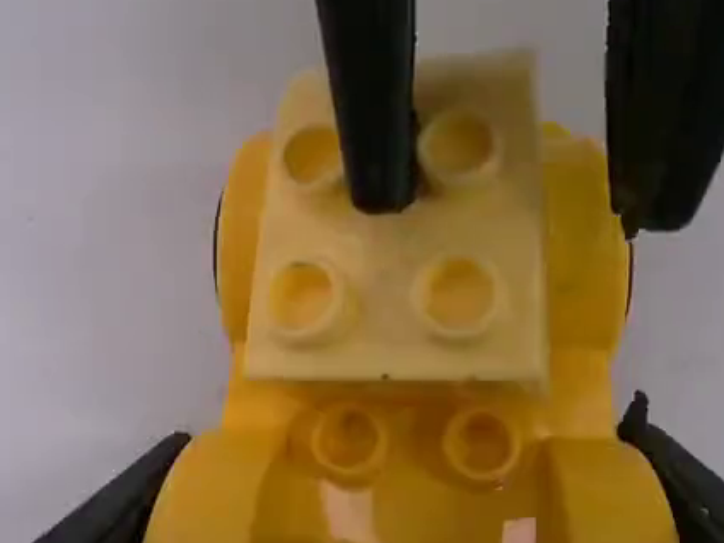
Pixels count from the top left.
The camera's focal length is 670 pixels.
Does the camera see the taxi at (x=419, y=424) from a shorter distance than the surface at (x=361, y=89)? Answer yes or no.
No
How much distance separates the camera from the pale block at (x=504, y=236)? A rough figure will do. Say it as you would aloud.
Seven centimetres
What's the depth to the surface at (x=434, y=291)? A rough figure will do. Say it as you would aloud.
Seven centimetres
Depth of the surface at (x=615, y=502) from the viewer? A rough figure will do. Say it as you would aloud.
Seven centimetres
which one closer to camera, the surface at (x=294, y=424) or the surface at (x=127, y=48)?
The surface at (x=294, y=424)
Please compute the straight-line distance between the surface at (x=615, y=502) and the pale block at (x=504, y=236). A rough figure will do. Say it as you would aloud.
Three centimetres
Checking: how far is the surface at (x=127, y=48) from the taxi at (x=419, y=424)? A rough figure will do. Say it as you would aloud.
Twelve centimetres
